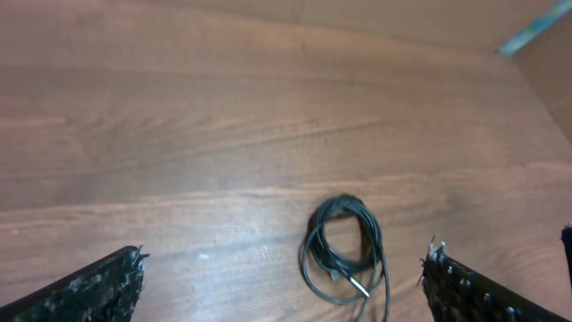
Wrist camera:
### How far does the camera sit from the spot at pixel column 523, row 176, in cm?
64.6 cm

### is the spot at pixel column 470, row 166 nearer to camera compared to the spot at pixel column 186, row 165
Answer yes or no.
no

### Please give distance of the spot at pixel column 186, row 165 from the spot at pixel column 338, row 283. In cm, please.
26.3 cm

